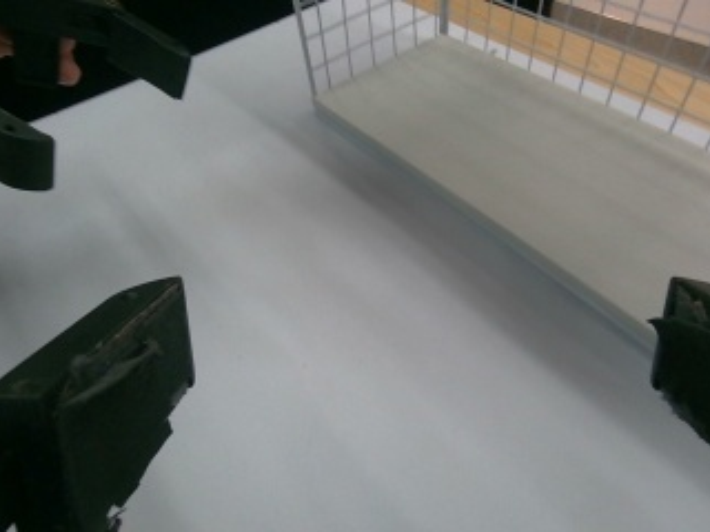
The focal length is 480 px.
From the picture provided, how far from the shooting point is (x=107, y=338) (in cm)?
6.8

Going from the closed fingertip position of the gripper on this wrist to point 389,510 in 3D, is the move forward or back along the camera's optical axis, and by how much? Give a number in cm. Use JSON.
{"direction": "forward", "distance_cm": 10.5}

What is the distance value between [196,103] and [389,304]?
285 mm

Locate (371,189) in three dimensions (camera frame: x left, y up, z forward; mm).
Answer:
(-13, 56, 351)

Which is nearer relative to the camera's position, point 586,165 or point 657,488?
point 657,488

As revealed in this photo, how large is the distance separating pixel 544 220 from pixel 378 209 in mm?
111

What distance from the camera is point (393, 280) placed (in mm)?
298

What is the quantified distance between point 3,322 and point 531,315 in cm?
32.1

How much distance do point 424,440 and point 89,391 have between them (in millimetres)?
197

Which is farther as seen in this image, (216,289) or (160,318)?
(216,289)

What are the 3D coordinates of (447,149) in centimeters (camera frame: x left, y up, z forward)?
(-6.7, 8.5, 34.7)

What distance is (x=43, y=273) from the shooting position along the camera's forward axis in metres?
0.330

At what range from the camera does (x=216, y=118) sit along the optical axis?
42.7 cm

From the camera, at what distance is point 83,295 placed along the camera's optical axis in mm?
314

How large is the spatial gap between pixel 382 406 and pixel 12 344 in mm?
226

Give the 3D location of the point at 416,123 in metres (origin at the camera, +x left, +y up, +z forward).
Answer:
(-0.048, 0.111, 0.372)

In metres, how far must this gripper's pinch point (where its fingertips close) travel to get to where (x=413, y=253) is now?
0.199

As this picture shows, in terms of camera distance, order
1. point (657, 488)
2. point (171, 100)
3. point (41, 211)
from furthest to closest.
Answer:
point (171, 100) → point (41, 211) → point (657, 488)

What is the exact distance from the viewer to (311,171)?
14.57 inches

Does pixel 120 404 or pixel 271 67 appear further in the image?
pixel 271 67

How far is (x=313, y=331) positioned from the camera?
28.1cm

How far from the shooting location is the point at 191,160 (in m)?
0.391

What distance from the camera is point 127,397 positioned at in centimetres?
7.0

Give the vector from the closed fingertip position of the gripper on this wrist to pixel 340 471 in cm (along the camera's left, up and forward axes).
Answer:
(2.1, -9.0, 11.9)

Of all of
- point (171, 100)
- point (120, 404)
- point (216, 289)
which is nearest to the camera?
point (120, 404)

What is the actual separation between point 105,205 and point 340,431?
253 millimetres

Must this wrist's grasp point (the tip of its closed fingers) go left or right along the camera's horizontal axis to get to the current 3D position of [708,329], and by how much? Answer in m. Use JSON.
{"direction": "right", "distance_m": 0.042}
